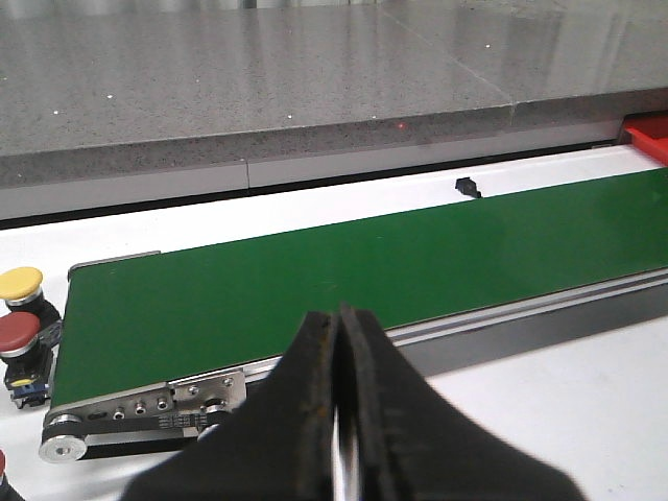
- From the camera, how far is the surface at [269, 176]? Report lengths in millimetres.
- 682 millimetres.
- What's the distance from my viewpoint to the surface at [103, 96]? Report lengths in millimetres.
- 712 millimetres.
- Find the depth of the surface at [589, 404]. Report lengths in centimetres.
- 43.0 centimetres.
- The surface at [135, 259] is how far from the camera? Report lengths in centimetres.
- 47.2 centimetres.
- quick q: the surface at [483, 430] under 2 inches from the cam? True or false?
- False.
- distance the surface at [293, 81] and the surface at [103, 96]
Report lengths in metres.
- 0.266 metres.
